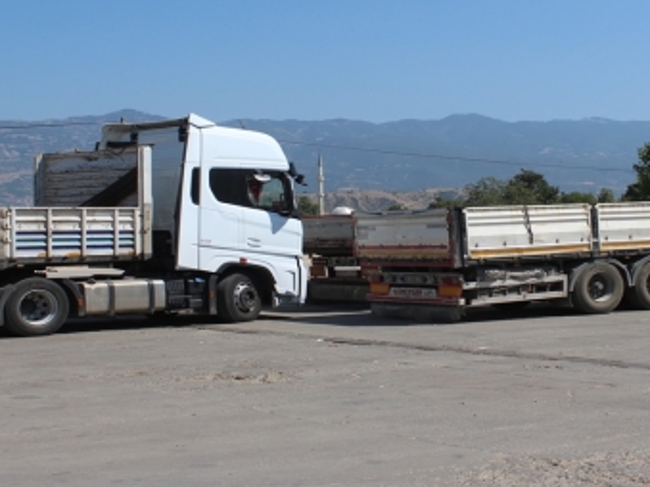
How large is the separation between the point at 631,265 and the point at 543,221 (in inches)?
93.0

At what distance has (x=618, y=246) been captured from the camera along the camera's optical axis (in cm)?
2053

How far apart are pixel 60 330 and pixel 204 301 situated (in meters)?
2.46

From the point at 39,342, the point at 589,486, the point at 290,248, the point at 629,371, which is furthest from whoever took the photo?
the point at 290,248

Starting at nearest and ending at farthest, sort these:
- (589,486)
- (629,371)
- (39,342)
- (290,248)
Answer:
(589,486) → (629,371) → (39,342) → (290,248)

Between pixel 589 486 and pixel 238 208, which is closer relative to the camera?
pixel 589 486

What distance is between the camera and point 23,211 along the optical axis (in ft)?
58.0

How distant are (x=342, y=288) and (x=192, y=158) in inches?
230

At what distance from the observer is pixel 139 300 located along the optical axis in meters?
19.2

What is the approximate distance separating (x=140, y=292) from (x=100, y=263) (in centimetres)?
82

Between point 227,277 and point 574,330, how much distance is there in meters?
6.28

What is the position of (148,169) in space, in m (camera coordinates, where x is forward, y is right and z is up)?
(19.16, -2.90, 1.22)

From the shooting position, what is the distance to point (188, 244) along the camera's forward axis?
1956 centimetres

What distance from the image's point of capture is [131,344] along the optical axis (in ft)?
57.5

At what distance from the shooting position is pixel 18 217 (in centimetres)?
1765

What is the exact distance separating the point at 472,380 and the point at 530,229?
7.54 m

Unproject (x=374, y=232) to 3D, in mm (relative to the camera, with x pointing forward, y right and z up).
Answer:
(20645, 901, 190)

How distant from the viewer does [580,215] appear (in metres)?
20.2

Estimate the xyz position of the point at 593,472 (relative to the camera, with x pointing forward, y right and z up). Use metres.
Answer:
(7.88, 1.86, -1.60)

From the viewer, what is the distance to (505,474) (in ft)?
25.9

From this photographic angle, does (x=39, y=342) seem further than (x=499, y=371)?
Yes

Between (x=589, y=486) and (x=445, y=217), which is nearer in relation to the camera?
(x=589, y=486)

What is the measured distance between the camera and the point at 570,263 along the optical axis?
20.3 m
